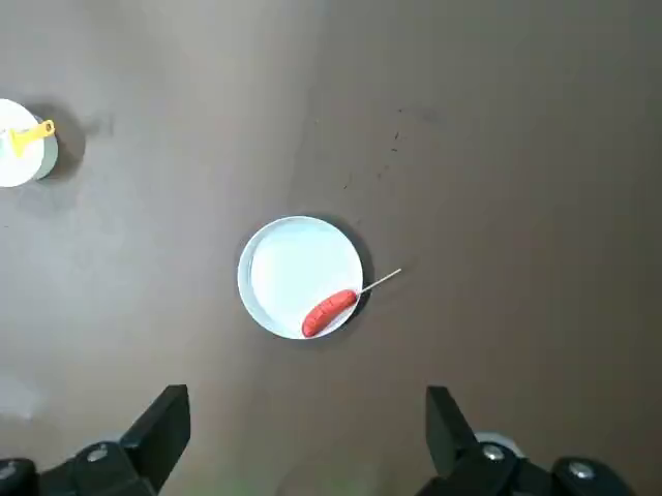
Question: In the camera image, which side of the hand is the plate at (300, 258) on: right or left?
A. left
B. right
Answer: A

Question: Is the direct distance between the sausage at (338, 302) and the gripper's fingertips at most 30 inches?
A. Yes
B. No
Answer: A

